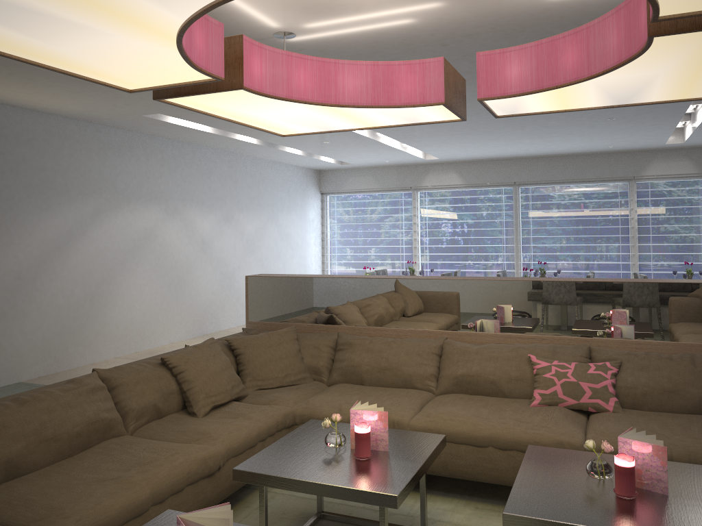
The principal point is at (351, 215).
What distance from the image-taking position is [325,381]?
367 cm

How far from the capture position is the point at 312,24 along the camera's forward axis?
3.48m

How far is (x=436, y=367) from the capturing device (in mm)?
3474

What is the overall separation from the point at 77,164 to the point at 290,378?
12.6 feet

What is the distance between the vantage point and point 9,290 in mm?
5420

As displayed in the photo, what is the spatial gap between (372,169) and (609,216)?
158 inches

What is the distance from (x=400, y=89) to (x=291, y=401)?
5.78 ft

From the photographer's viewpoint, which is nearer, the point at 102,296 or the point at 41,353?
the point at 41,353

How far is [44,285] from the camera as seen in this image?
5.75 meters

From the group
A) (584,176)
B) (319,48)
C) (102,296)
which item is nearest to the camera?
(319,48)

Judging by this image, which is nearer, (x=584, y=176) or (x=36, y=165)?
(x=36, y=165)

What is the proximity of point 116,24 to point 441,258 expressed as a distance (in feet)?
30.1

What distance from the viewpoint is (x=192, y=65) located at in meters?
2.14

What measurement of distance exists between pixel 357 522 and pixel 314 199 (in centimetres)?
859

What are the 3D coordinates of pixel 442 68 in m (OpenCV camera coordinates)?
(0.43, -0.69, 2.84)

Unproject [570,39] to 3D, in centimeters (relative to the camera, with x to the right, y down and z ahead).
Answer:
(90, -73, 250)

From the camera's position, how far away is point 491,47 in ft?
13.0

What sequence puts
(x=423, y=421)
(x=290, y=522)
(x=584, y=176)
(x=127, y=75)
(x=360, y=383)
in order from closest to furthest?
(x=127, y=75)
(x=290, y=522)
(x=423, y=421)
(x=360, y=383)
(x=584, y=176)

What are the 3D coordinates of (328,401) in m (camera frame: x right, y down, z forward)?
(-0.12, 1.00, 3.25)

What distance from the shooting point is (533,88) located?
2644mm

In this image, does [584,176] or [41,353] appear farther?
[584,176]

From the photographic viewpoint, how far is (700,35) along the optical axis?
6.33 ft

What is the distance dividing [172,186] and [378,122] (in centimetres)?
476
